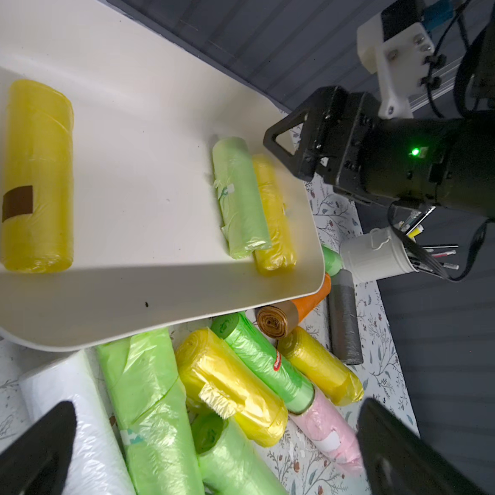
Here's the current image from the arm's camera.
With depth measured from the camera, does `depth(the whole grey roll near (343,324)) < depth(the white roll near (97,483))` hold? no
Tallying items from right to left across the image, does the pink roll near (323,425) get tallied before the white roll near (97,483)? yes
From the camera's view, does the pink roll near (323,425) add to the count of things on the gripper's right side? yes
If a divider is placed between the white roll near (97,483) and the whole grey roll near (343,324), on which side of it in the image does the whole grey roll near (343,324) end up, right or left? right
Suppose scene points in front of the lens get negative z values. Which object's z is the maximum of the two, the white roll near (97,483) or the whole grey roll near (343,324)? the white roll
